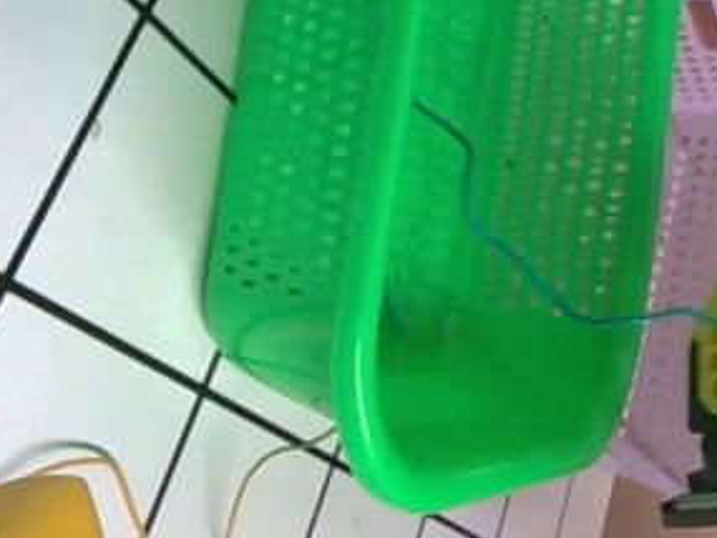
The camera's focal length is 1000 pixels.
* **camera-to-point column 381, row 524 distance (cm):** 50.9
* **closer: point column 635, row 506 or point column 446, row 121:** point column 446, row 121
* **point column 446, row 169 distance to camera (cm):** 51.2
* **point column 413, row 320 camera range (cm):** 50.3
